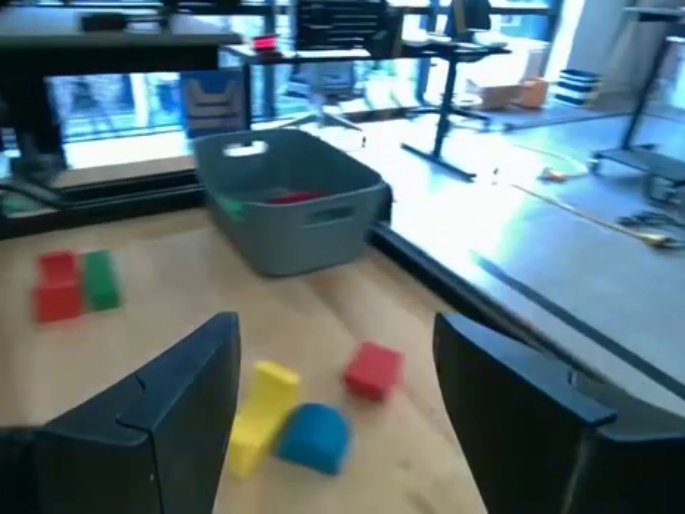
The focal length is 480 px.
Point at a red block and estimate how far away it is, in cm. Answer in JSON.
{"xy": [371, 374], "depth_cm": 31.1}
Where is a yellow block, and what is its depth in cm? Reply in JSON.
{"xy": [269, 405], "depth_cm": 29.0}
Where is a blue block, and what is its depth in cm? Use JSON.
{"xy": [315, 433], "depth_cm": 26.8}
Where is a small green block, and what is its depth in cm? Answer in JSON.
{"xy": [102, 294], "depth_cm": 38.4}
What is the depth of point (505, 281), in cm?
200.3
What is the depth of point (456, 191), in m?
2.819
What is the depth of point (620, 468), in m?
0.053
